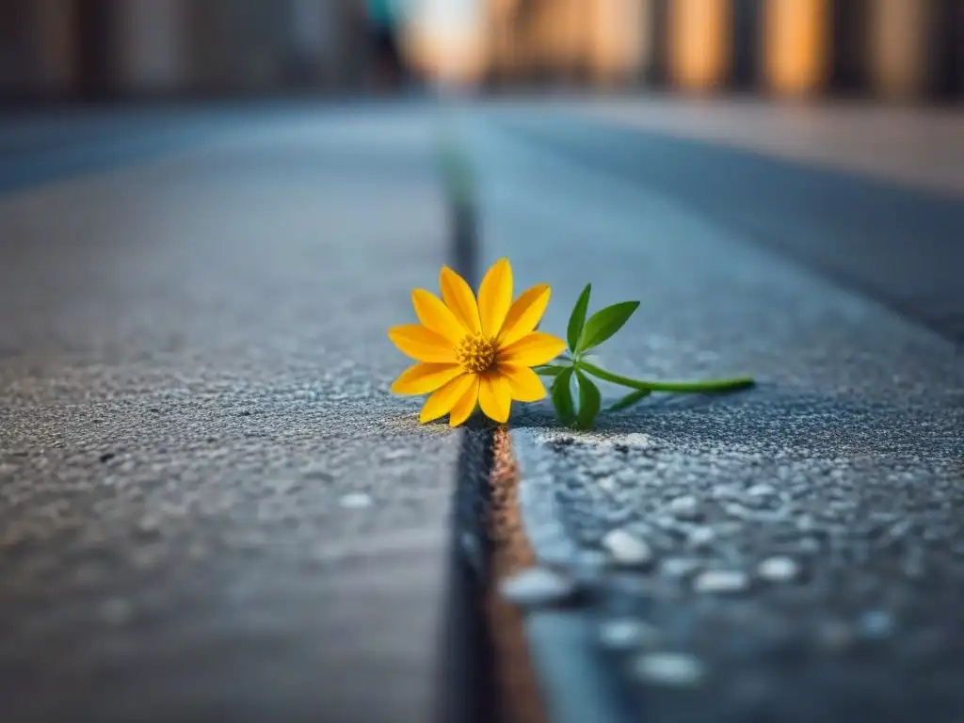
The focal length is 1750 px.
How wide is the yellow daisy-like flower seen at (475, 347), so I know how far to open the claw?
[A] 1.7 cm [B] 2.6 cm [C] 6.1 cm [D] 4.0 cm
D
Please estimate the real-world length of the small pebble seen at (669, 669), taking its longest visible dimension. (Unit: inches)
0.4 in
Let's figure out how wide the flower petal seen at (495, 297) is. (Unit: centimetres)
0.7 cm
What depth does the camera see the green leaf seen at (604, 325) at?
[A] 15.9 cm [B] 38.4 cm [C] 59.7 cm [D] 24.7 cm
B
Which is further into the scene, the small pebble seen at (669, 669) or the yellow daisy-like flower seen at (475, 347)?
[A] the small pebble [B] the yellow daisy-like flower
B
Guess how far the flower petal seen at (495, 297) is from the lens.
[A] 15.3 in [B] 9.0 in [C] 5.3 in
A
